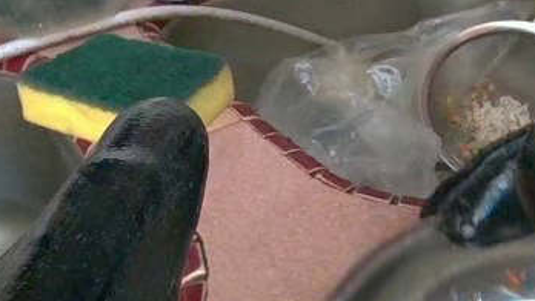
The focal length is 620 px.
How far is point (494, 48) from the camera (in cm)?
57.5
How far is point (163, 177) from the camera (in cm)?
8.0
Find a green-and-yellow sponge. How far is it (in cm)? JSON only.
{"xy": [74, 94], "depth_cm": 31.6}
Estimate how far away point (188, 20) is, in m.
0.47
